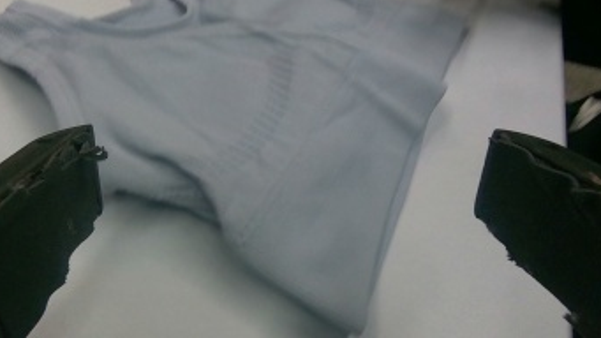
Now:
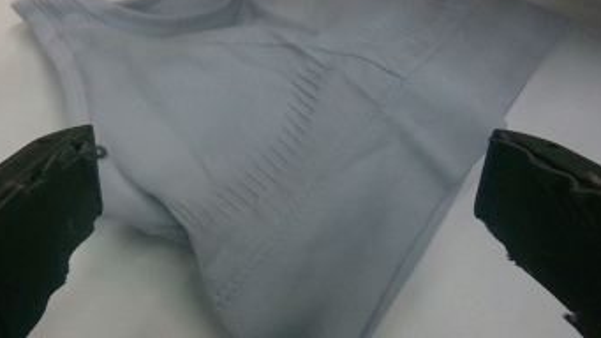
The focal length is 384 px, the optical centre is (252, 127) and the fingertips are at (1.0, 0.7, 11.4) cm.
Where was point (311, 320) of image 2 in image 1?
[330, 250]
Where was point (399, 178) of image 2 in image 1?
[374, 130]
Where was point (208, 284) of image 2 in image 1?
[229, 228]
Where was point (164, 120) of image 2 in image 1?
[154, 100]
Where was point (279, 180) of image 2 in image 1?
[275, 136]
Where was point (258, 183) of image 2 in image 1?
[257, 140]
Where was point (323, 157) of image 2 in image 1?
[308, 115]
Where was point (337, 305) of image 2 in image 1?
[349, 237]
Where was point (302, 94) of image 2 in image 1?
[277, 69]
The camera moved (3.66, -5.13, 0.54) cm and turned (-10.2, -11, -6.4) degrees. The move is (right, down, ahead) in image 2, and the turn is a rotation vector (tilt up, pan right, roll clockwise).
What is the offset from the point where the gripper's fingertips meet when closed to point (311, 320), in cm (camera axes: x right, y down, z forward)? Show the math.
Match in image 1: (330, 250)
Lens distortion: small
With the camera's turn undone = (330, 250) rotated by (10.2, 11, 6.4) degrees = (395, 195)
Parallax in y = 195 - 320 = -125 px
Pixels from centre = 195 - 127 = 68 px
Depth = (focal length * move down - pixels from centre * move ahead) / parallax = (384 * (-5.13) - 68 * 0.54) / (-125) = (-1969.92 - 36.72) / (-125) = -2006.64 / (-125) = 16.1 cm
Right of the camera = (x - centre x) * depth / focal length = (311 - 252) * 16.1 / 384 = 2.5 cm
Down from the camera = (y - centre y) * depth / focal length = (320 - 127) * 16.1 / 384 = 8.1 cm
From the fingertips = (right, down, depth) - fingertips = (2.5, 8.1, 16.1) - (1.0, 0.7, 11.4) = (1.5, 7.4, 4.7) cm
Is that point where the fingertips would close? no
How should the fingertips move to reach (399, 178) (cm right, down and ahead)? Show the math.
Match in image 1: (374, 130)
Lens distortion: small
With the camera's turn undone = (374, 130) rotated by (10.2, 11, 6.4) degrees = (466, 78)
Parallax in y = 78 - 178 = -100 px
Pixels from centre = 78 - 127 = -49 px
Depth = (focal length * move down - pixels from centre * move ahead) / parallax = (384 * (-5.13) - (-49) * 0.54) / (-100) = (-1969.92 - (-26.46)) / (-100) = -1943.46 / (-100) = 19.4 cm
Right of the camera = (x - centre x) * depth / focal length = (399 - 252) * 19.4 / 384 = 7.4 cm
Down from the camera = (y - centre y) * depth / focal length = (178 - 127) * 19.4 / 384 = 2.6 cm
From the fingertips = (right, down, depth) - fingertips = (7.4, 2.6, 19.4) - (1.0, 0.7, 11.4) = (6.4, 1.9, 8.0) cm
Is that point where the fingertips would close? no
